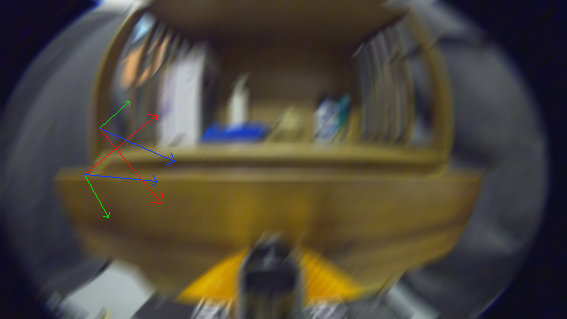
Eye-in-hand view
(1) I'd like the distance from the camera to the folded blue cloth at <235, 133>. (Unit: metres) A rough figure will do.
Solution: 0.39 meters.
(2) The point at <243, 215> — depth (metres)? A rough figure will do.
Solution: 0.13 meters.
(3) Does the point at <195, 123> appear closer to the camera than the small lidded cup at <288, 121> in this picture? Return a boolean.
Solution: True
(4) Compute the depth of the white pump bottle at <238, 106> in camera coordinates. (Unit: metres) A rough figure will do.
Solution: 0.47 meters.
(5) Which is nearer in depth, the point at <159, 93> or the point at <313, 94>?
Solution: The point at <159, 93>.
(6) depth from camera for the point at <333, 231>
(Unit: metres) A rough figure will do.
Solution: 0.14 meters.
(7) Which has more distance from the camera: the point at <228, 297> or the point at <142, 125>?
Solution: The point at <142, 125>.
